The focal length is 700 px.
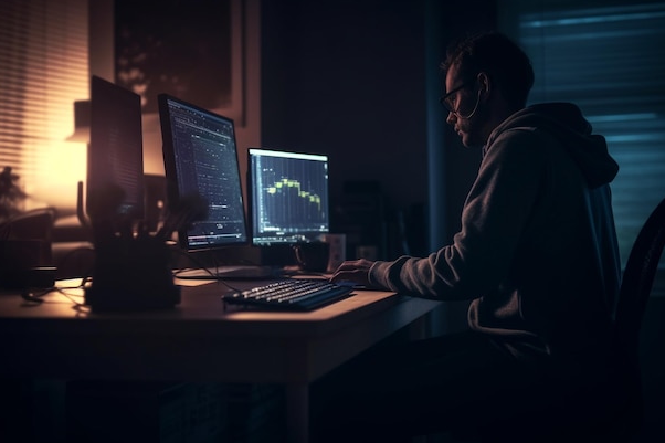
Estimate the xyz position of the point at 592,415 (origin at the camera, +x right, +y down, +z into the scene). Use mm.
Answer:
(512, 383, 1375)

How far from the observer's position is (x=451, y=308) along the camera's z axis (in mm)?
3278

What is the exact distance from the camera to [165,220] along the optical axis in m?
1.32

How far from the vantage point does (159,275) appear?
4.17 feet

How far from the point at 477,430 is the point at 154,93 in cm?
249

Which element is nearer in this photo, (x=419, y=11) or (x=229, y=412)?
(x=229, y=412)

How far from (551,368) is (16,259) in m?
1.37

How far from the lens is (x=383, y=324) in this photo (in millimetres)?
1563

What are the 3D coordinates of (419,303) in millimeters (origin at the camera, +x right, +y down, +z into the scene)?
(241, 228, 1945)

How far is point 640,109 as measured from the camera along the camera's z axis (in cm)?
311

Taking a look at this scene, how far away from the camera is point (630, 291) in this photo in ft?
4.45

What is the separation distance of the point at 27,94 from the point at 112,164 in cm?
345

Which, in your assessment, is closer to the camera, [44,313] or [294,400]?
[44,313]

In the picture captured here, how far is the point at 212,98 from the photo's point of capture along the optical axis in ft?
10.4

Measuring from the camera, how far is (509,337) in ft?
5.09

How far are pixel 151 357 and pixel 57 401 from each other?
61cm

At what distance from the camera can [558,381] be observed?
4.64 feet

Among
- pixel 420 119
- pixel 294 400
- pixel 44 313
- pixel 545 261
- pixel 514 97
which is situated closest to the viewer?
pixel 44 313

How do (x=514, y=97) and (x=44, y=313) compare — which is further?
(x=514, y=97)

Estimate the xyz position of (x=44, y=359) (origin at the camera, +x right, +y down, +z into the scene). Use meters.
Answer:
(-0.49, 0.23, 1.19)

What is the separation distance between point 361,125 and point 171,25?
1029 mm

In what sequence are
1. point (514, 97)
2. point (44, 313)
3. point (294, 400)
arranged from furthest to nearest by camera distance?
point (294, 400)
point (514, 97)
point (44, 313)

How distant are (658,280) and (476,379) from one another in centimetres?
200
